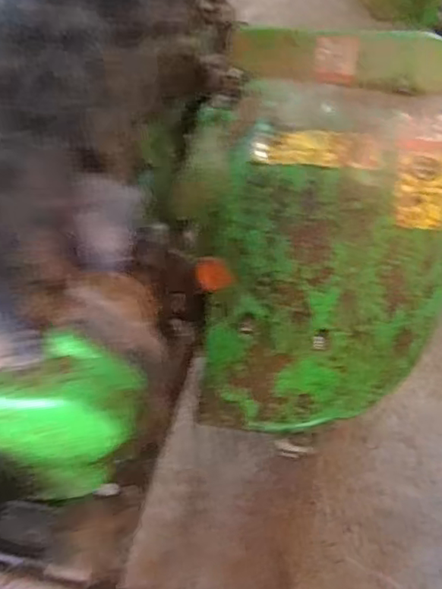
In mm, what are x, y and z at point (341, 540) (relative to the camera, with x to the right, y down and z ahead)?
(168, 346, 758)

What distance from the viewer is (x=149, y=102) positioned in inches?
10.82

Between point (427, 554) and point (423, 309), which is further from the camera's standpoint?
point (427, 554)

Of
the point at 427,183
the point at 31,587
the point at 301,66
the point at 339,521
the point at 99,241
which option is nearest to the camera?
the point at 99,241

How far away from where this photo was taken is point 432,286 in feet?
1.637

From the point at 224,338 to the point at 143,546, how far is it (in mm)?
425

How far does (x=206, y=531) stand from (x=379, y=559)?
0.249 metres

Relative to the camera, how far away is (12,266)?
20.1cm

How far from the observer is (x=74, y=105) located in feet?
0.738

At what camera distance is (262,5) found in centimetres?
151.4

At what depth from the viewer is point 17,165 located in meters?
0.200

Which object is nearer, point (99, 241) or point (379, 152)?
point (99, 241)

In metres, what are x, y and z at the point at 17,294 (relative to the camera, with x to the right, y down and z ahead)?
(-0.064, 0.002, 0.205)

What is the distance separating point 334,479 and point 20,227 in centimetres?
70.7

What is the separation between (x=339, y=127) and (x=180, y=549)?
0.596 metres

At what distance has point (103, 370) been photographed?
12.63 inches

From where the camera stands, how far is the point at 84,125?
23.2 cm

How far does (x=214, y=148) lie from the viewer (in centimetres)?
61.0

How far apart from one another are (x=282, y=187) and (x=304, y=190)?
0.071 feet

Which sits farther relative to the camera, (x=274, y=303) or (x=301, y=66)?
(x=301, y=66)

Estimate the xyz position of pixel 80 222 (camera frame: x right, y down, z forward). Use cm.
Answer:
(-4.8, -2.4, 22.5)

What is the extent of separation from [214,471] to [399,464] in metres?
0.278

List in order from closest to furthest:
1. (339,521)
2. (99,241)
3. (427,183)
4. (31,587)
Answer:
(99,241) → (31,587) → (427,183) → (339,521)
